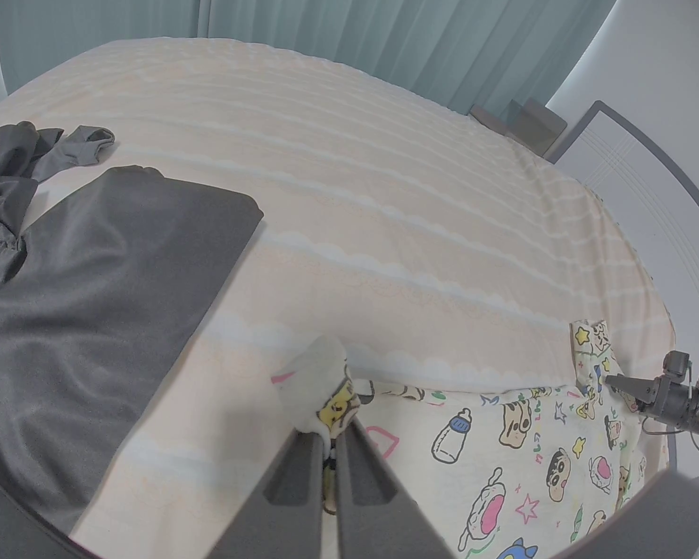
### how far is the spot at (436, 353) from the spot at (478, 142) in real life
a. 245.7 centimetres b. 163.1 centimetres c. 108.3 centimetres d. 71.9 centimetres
d.

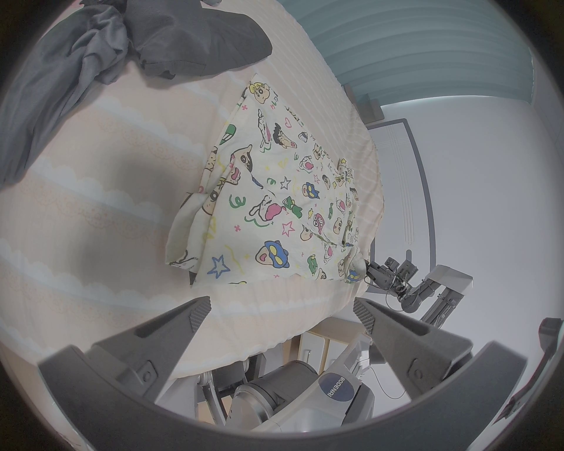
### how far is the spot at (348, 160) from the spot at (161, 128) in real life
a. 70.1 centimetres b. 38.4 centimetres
a.

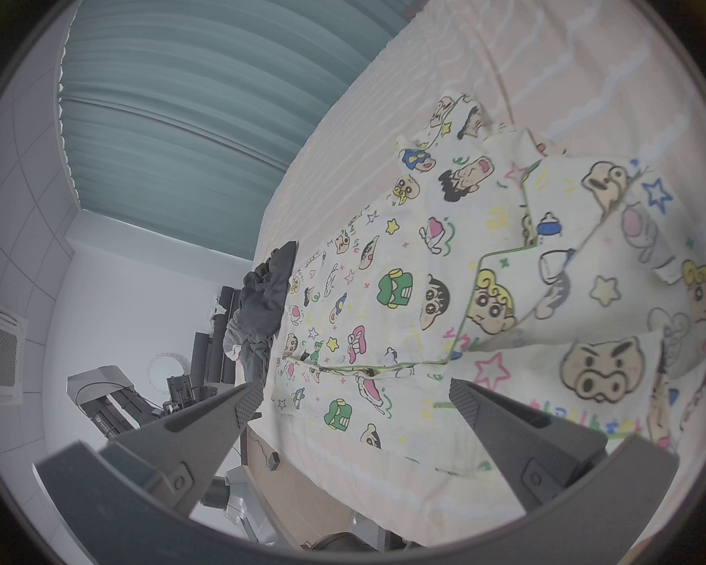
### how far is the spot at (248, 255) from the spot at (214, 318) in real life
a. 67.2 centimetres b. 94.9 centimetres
b.

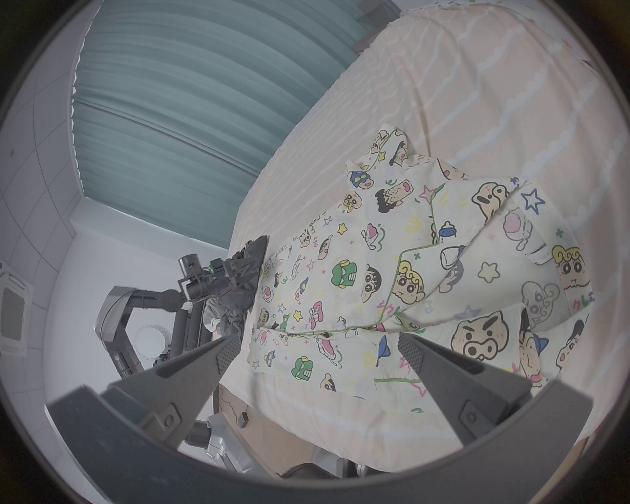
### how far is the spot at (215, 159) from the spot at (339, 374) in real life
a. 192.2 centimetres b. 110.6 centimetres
a.

